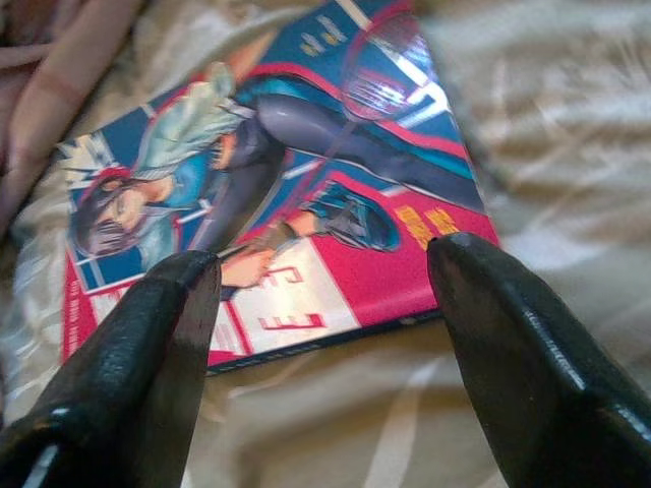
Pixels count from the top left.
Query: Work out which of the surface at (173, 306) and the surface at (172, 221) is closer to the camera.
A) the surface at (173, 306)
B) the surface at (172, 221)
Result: A
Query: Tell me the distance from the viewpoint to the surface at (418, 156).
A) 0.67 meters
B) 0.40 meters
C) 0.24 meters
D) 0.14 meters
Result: D
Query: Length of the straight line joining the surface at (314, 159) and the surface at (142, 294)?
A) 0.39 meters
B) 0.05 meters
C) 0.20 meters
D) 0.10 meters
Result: D
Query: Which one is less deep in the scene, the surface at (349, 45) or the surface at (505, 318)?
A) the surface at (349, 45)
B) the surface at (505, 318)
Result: B
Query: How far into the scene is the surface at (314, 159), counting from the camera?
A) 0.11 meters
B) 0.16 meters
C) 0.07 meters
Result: B
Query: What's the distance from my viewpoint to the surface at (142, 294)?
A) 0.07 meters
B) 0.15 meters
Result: A
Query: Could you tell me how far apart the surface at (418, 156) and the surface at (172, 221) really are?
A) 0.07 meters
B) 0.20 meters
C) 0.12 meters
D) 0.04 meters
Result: C
